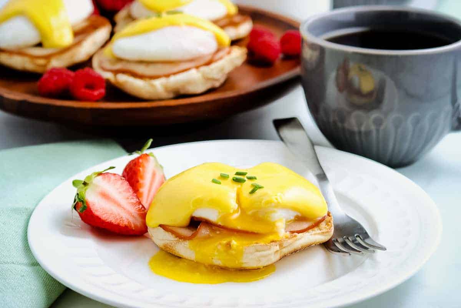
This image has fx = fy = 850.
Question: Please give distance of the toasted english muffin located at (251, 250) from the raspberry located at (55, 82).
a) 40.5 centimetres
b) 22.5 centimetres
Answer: b

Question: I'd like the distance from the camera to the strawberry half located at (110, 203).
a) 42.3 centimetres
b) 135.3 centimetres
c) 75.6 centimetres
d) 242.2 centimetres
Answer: a

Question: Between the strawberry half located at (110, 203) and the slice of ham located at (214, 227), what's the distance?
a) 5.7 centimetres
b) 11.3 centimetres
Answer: a

